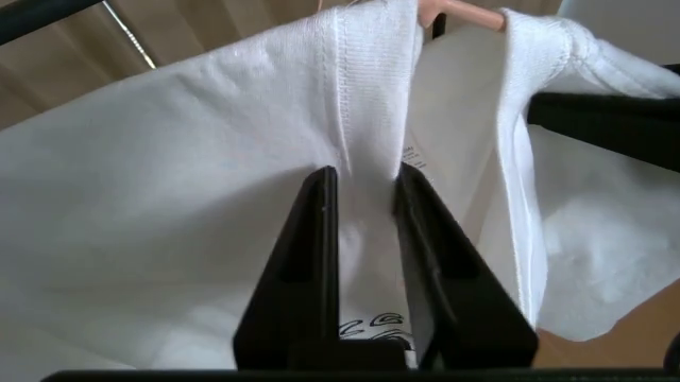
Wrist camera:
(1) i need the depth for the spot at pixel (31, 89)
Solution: About 0.686 meters from the camera.
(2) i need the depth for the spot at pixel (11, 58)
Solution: About 0.638 meters from the camera.
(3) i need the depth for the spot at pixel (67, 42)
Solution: About 0.662 meters from the camera.
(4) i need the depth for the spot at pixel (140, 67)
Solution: About 0.752 meters from the camera.
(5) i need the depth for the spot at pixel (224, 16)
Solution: About 0.767 meters from the camera.
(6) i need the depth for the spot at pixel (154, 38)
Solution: About 0.728 meters from the camera.
